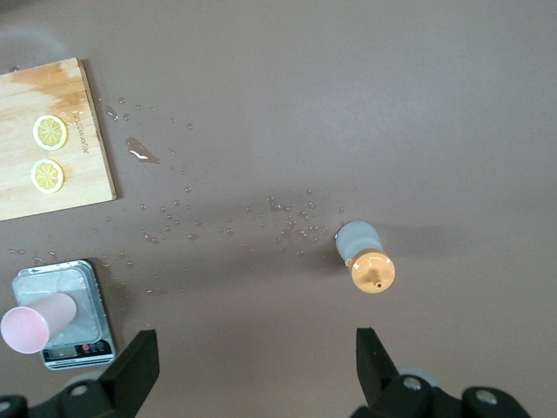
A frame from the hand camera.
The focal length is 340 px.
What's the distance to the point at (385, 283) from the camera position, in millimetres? About 416 mm.
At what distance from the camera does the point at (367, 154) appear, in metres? 0.545 m from the camera.
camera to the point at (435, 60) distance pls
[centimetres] It's 51.2 cm away.
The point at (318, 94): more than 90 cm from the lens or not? no
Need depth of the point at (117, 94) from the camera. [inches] 22.2 in or so.
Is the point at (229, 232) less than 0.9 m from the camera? yes
